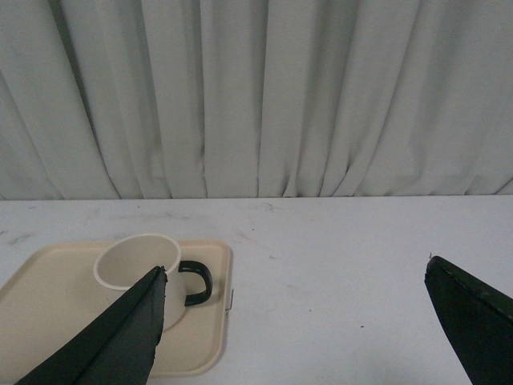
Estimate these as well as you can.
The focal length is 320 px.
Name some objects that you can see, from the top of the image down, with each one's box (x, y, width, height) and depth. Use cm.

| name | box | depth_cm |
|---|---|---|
| white curtain | [0, 0, 513, 200] | 52.3 |
| white mug | [94, 233, 118, 97] | 39.0 |
| beige tray | [0, 240, 232, 142] | 42.7 |

